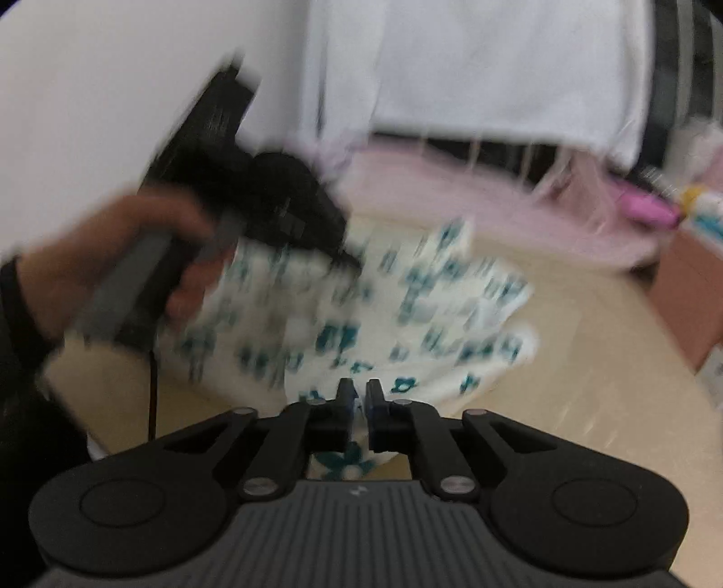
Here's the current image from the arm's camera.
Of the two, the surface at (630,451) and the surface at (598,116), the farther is the surface at (598,116).
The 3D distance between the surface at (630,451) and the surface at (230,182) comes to 32.2 cm.
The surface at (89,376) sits 17.9 cm from the camera.
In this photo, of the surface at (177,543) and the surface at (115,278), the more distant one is the surface at (115,278).
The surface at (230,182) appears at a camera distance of 17.4 cm.
